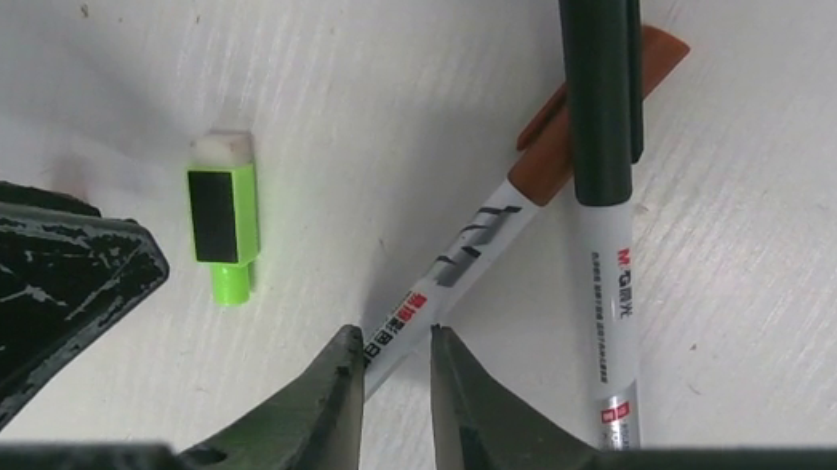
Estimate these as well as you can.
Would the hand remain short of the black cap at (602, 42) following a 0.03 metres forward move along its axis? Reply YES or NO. NO.
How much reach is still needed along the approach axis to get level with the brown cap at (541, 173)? 17 millimetres.
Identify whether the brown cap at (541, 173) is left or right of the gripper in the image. Right.
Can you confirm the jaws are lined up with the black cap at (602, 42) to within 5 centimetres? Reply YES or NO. NO.
